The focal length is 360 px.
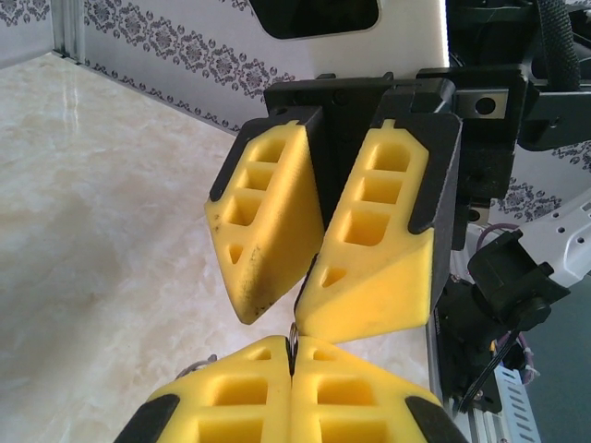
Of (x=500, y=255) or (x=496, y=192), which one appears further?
(x=500, y=255)

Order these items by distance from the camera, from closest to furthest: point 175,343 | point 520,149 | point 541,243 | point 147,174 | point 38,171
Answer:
point 175,343, point 541,243, point 38,171, point 147,174, point 520,149

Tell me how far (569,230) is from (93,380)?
450 mm

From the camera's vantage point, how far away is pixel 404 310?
0.313 ft

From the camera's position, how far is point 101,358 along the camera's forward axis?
30.6cm

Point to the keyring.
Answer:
[292,334]

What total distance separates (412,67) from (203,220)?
37.5 centimetres

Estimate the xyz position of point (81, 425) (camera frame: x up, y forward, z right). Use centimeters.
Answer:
(-15.0, 26.8, -15.5)

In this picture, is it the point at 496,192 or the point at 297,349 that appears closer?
the point at 297,349

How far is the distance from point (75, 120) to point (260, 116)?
0.32m

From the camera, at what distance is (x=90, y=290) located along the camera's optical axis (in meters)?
0.35

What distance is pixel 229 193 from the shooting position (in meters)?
0.12

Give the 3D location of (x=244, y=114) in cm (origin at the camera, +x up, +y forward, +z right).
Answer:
(21.3, 70.6, -8.8)

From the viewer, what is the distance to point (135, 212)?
434 mm

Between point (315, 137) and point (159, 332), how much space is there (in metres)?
0.28

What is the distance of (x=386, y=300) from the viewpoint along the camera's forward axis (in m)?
0.09

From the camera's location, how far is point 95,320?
32.7 cm

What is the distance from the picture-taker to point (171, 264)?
15.71 inches
